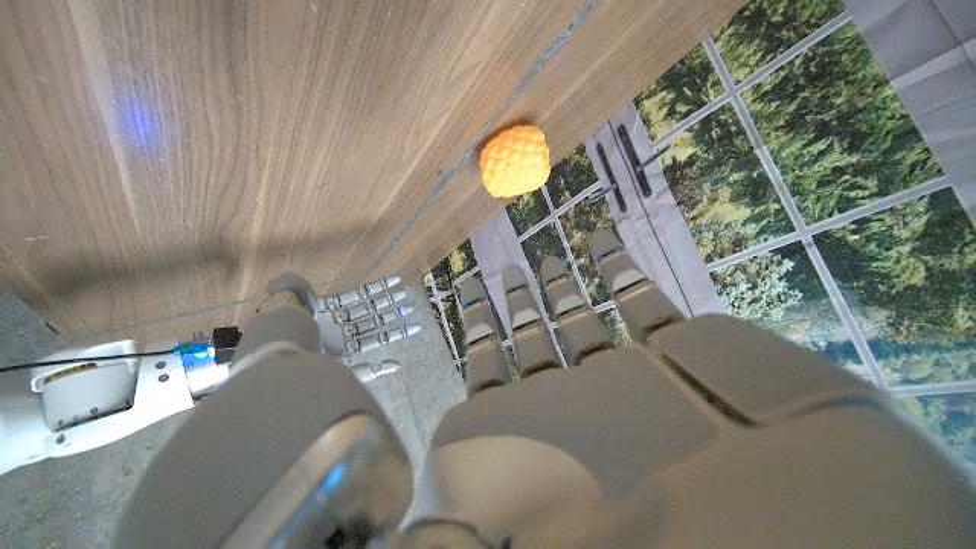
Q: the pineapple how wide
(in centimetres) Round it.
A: 10 cm
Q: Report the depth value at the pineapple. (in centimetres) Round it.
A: 45 cm
